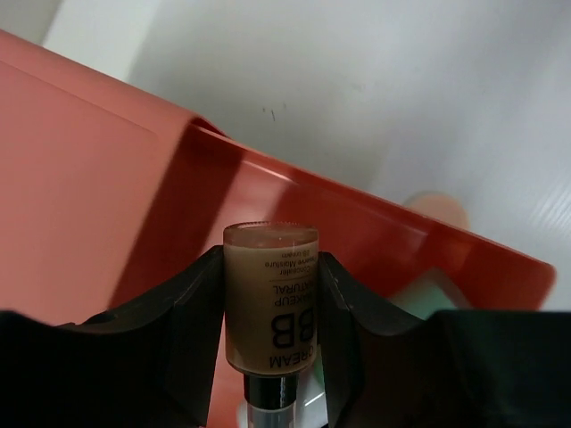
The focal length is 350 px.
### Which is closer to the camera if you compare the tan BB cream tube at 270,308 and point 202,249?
The tan BB cream tube at 270,308

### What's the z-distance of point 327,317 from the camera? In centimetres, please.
Roughly 9.9 centimetres

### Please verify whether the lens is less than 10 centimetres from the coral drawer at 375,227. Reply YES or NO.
NO

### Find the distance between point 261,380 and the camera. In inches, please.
Roughly 5.0 inches

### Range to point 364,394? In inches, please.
Roughly 2.5 inches

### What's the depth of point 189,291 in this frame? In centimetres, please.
Roughly 9.5 centimetres

